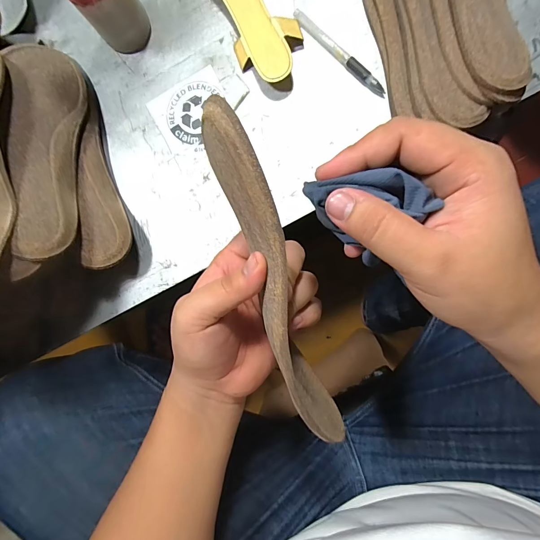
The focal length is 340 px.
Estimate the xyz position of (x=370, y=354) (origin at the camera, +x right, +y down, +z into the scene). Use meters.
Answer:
(0.198, 0.168, 0.668)

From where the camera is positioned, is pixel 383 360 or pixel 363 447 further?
pixel 383 360

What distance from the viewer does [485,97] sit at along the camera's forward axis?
12.06 inches

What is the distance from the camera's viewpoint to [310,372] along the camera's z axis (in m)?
0.299

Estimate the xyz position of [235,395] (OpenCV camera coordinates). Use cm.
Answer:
(-2.8, 10.2, 27.6)

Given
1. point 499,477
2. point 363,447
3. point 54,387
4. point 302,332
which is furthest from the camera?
point 302,332

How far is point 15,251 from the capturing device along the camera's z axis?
0.294 metres

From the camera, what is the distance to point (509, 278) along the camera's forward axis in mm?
173

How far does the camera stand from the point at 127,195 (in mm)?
395

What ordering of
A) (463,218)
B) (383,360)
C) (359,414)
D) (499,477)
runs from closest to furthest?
(463,218) → (499,477) → (359,414) → (383,360)

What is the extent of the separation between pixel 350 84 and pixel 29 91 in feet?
1.099

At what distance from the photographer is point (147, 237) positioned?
393mm

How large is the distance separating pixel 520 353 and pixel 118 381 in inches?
14.51

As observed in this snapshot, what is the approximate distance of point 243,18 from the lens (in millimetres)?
364

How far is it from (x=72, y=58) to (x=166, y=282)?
29.2cm

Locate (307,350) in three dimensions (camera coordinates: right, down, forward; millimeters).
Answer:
(86, 189, 790)

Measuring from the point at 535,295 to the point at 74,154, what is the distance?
1.381 ft

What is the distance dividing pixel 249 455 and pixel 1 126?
41.9 centimetres

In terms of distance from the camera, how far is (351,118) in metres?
0.368

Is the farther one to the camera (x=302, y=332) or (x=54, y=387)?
(x=302, y=332)

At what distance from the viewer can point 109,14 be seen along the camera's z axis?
0.344 metres

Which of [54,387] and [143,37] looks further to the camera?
[143,37]

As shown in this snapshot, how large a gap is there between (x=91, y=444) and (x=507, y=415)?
1.280 ft
